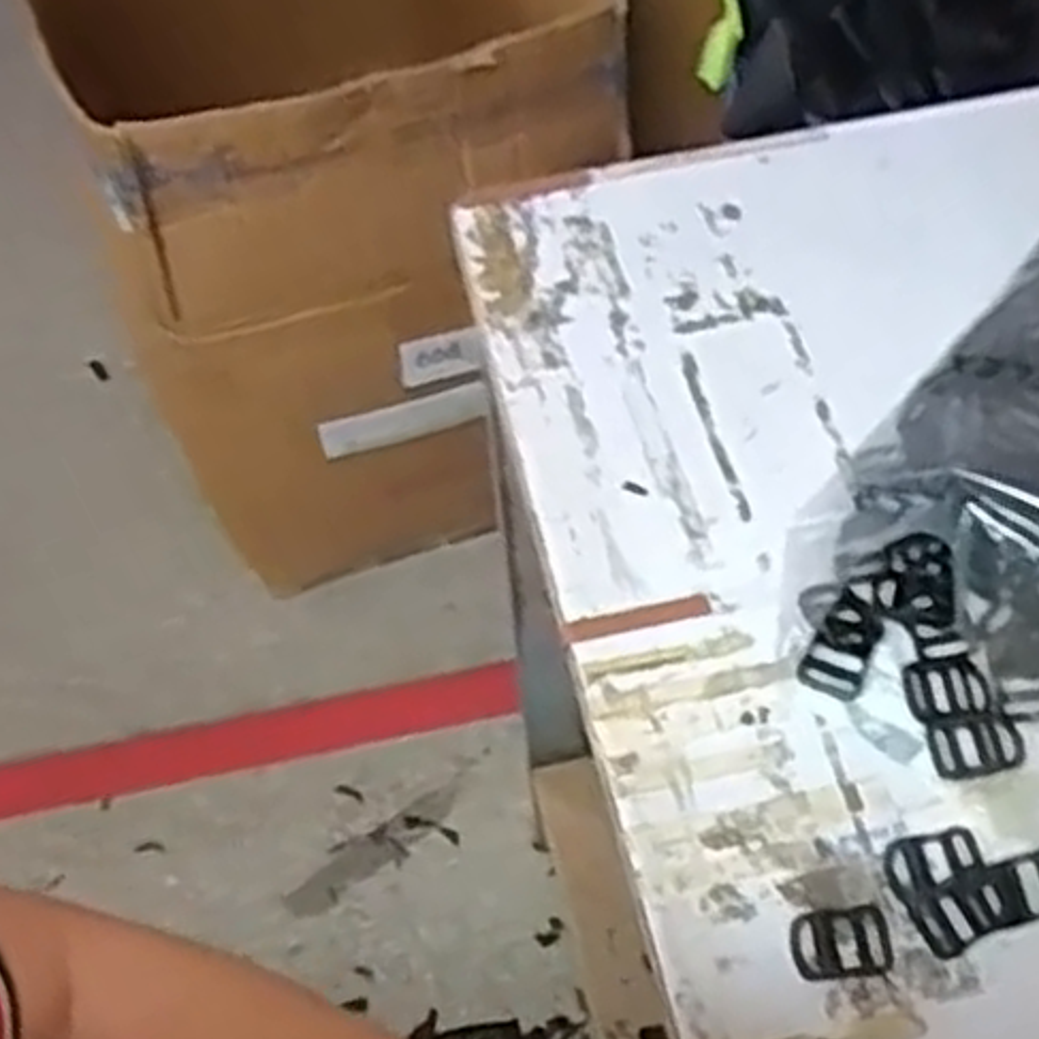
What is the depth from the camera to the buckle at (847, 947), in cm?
53.8
